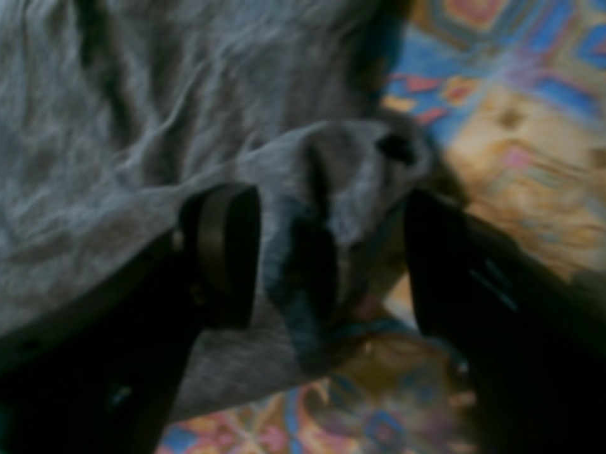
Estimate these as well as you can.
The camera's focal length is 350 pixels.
### What's the distance to the spot at pixel (218, 135) from the camera position, in inches?
Approx. 5.9 inches.

### What's the distance to the spot at pixel (308, 362) from the camera position, in inches?
Approx. 5.4 inches.

### What's the distance to the spot at pixel (457, 128) from the camera position, in inches?
Approx. 5.3 inches.

### What's the distance to the spot at pixel (344, 342) from the camera position, in inches?
Approx. 5.5 inches.

### What's the distance to the spot at pixel (384, 24) from the camera position, in inches?
Approx. 5.8 inches.

### What's the distance to the spot at pixel (242, 148) from the camera position, in inches?
Approx. 5.7 inches.

### How far is the spot at pixel (218, 135) to the spot at pixel (457, 128), in inches?
Approx. 3.9 inches.

### Camera distance of the spot at pixel (596, 36), in inches?
Approx. 4.6 inches.

